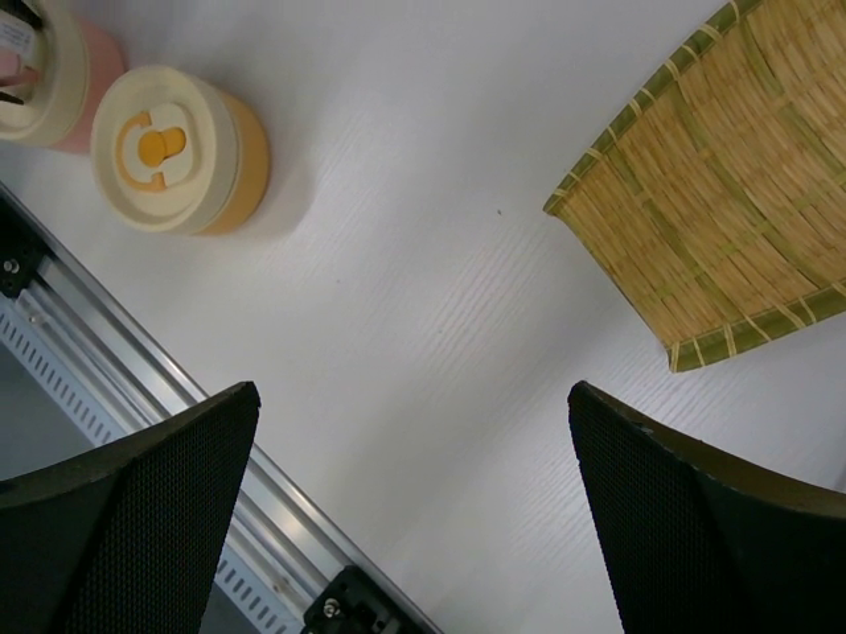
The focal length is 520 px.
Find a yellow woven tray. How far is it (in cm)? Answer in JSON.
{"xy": [706, 198], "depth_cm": 29.6}
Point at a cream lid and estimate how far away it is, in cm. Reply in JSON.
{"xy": [165, 135], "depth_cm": 35.6}
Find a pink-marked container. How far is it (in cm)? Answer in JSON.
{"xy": [81, 60], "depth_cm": 39.4}
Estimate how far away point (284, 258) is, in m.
0.408
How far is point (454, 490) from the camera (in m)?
0.378
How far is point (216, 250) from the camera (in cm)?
43.0
